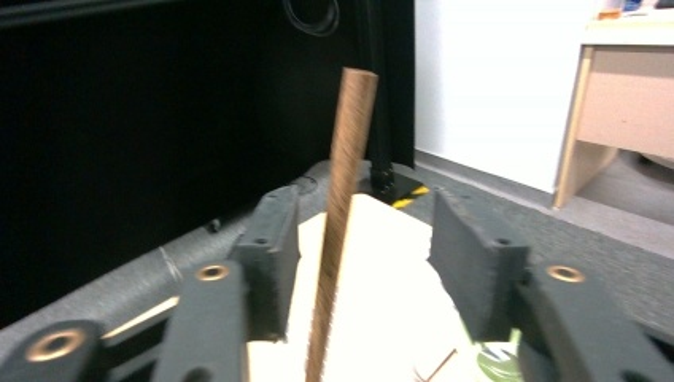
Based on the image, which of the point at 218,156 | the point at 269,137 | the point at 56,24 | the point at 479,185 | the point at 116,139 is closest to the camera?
the point at 56,24

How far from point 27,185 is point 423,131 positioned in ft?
5.62

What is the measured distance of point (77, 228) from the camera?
4.019ft

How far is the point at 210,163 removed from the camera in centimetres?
144.3

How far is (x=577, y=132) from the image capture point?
1295 mm

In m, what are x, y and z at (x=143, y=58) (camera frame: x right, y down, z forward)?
(-0.641, -0.441, 1.144)

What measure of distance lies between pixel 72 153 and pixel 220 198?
56.1 centimetres

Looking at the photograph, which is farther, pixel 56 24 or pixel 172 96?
pixel 172 96

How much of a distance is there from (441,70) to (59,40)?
1478 mm

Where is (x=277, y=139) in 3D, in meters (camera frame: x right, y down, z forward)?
(-0.271, -0.235, 1.591)

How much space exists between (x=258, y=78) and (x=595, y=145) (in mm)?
1453

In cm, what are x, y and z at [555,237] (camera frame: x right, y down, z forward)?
(84.2, 18.2, 131.8)

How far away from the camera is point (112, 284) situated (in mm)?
1411

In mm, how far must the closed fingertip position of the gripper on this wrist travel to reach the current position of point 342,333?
371

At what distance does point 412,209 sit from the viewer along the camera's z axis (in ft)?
5.33

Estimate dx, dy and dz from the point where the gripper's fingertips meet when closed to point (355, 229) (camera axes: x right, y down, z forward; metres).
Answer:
(0.025, 0.064, 0.506)

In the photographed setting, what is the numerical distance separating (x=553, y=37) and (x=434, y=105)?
25.01 inches

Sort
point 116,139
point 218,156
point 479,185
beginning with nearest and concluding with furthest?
point 116,139, point 218,156, point 479,185

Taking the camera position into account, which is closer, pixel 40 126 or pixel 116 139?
pixel 40 126

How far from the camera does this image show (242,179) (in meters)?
1.57

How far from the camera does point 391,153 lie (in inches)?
67.11

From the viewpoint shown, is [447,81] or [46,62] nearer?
[46,62]

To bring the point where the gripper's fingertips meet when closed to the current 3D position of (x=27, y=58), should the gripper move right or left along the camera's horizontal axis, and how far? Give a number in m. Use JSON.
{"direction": "left", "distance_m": 0.882}

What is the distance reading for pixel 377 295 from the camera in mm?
483

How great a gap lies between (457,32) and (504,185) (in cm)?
72.7

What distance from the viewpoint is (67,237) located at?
3.996 ft

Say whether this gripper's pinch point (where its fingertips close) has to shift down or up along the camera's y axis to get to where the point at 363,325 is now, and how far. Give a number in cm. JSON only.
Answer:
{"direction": "down", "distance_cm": 16.8}
